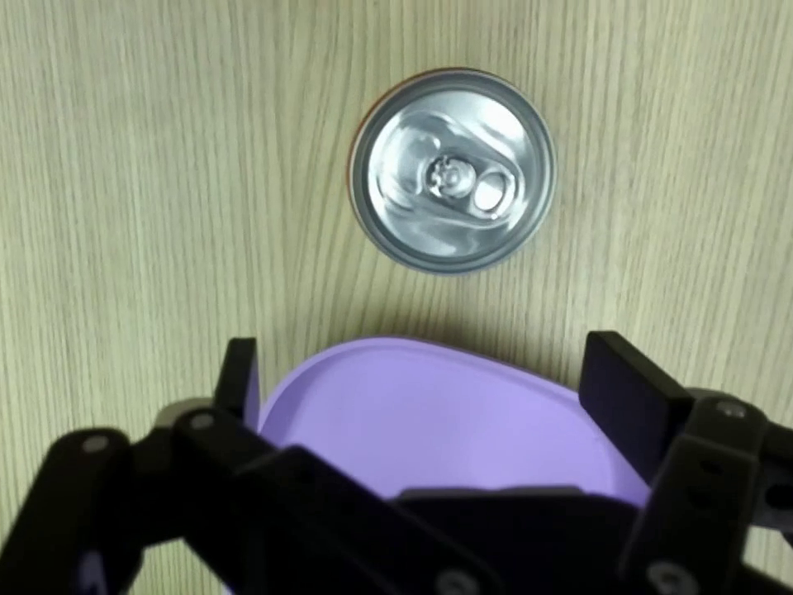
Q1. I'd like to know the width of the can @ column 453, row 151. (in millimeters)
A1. 54 mm.

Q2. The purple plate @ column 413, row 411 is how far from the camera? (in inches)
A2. 11.3 in.

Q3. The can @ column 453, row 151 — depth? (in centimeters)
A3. 16.0 cm.

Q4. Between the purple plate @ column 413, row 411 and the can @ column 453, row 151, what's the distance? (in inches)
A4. 6.2 in.

